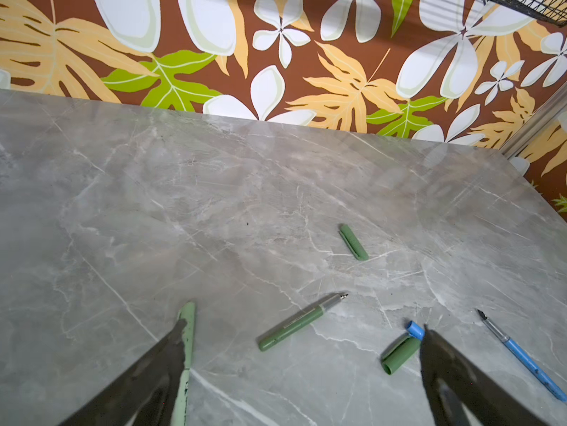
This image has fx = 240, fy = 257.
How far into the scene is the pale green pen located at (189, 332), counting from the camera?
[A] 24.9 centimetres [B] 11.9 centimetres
[A]
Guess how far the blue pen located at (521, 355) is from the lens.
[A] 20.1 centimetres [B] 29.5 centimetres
[B]
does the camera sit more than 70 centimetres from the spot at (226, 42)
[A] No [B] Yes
[A]
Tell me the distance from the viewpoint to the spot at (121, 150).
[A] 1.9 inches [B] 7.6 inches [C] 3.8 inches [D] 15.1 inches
[D]
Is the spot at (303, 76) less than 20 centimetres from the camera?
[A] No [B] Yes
[A]
